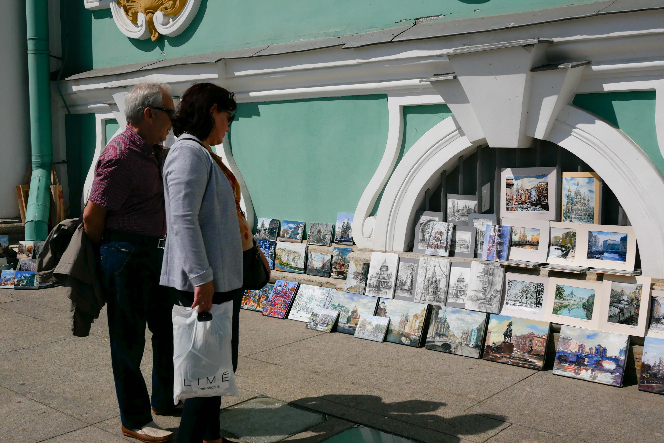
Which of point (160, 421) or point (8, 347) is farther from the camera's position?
point (8, 347)

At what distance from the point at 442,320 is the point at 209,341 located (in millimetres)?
2591

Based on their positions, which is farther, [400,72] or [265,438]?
[400,72]

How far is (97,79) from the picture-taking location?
294 inches

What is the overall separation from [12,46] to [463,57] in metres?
6.38

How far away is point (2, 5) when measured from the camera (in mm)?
7684

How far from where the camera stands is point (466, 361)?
4.36m

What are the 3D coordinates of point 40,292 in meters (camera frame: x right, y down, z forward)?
(-3.28, 0.80, 6.61)

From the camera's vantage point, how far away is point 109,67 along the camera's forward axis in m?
7.60

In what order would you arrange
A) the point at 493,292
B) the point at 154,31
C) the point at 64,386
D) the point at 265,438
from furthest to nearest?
the point at 154,31
the point at 493,292
the point at 64,386
the point at 265,438

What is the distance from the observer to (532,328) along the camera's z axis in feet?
14.1

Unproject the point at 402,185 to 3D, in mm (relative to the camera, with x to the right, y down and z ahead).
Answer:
(631, -318, 5223)

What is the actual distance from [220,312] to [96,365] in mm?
2122

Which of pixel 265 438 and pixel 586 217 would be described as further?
pixel 586 217

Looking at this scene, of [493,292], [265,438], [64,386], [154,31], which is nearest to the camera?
[265,438]

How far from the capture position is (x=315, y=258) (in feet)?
19.2

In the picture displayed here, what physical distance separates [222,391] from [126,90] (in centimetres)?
550

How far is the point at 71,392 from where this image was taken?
12.1ft

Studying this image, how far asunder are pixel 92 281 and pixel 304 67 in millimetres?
3285

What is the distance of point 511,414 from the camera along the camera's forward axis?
3.39 meters

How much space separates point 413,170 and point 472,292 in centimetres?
119

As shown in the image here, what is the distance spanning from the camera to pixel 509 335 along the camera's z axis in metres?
4.36

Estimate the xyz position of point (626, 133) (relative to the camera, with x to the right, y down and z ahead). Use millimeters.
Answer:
(2069, -619, 4133)
